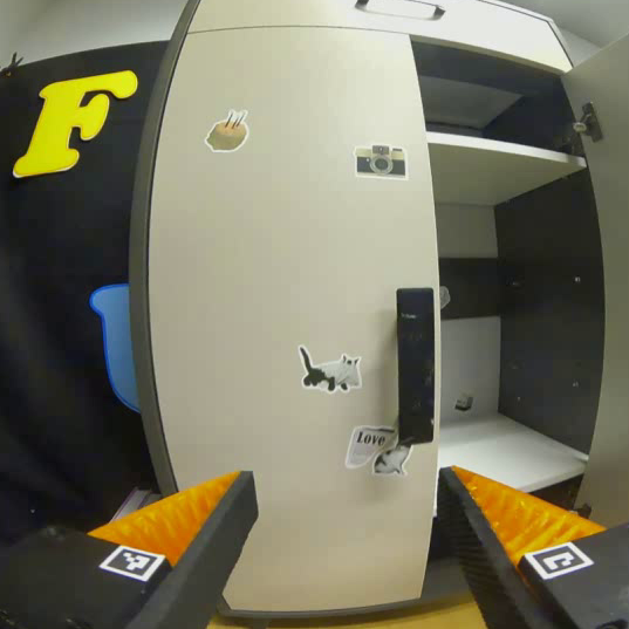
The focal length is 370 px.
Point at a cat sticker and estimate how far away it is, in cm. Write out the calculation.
Pixel: (333, 377)
Edge pixels: (303, 367), (360, 377)
Span in the image = sqrt((360 - 303)^2 + (377 - 367)^2) = 58 px
Actual span: about 5.0 cm
Depth = focal length * actual span / span in the image = 370 * 5.0 / 58 = 31.9 cm
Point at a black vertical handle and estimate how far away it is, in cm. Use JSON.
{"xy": [417, 298], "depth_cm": 28.8}
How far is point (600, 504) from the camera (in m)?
0.340
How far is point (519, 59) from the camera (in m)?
0.363
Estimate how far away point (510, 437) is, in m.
0.541
